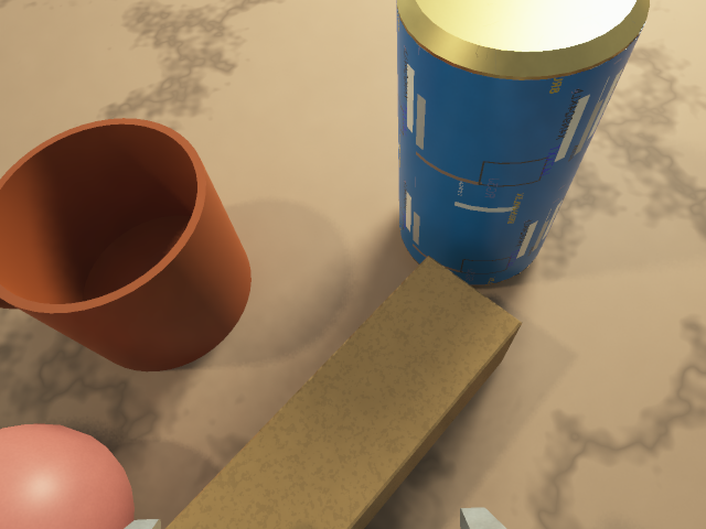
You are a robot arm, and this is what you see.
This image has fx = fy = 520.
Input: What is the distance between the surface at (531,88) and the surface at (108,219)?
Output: 194 millimeters
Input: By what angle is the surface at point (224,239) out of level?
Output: 89°
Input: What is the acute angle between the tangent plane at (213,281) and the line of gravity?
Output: 2°
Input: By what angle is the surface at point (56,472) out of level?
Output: 50°
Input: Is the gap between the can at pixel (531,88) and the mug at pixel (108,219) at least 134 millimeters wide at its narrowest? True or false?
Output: False
